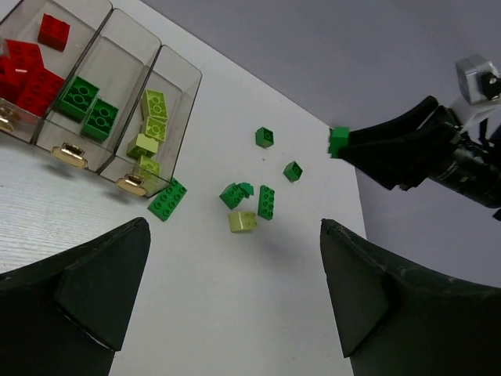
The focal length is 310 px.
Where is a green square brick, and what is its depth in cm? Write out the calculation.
Pixel: (142, 145)
Edge pixels: (130, 142), (154, 154)
Span in pixels = √((154 − 130)² + (154 − 142)²) = 27 px
True span ≈ 3.8 cm
Depth = focal length × true span / span in pixels = 310 × 3.8 / 27 = 43.6 cm
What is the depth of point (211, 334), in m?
0.444
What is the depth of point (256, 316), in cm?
50.6
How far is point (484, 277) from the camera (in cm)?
67.4
